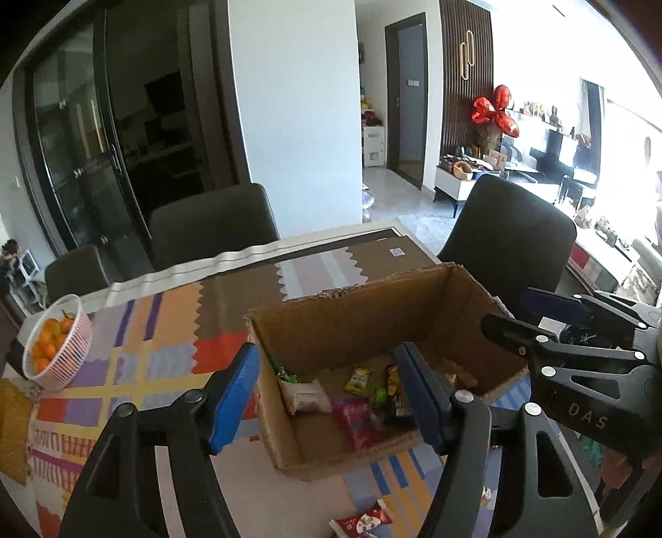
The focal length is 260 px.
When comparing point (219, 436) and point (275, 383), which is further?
point (275, 383)

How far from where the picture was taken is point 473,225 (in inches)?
27.09

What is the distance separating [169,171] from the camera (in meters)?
2.179

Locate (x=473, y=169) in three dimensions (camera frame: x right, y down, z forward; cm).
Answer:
(129.1, -99.0, 183.1)

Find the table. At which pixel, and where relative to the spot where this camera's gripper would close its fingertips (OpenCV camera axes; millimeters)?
(238, 298), offset (-171, -3, 334)

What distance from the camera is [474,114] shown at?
174.7 centimetres

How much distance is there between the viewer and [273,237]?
0.689 metres

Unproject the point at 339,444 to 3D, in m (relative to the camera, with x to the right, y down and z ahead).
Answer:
(0.014, 0.192, 0.257)

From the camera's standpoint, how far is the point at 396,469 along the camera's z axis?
0.231m

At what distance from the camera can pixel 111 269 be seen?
4.391 feet

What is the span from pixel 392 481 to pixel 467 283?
0.244 meters

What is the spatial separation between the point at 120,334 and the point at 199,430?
524mm

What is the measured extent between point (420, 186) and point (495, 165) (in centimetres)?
95.3

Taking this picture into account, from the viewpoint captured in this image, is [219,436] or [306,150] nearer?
[219,436]

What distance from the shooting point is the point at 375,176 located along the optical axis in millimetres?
3069

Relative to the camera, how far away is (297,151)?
1.162m

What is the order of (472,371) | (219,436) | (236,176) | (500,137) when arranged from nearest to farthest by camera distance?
(219,436)
(472,371)
(236,176)
(500,137)

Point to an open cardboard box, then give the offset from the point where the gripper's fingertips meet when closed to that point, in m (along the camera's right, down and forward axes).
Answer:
[352,306], offset (0.025, -0.009, 0.128)

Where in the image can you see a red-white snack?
(366, 522)

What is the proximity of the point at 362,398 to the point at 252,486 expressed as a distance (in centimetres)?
18.2
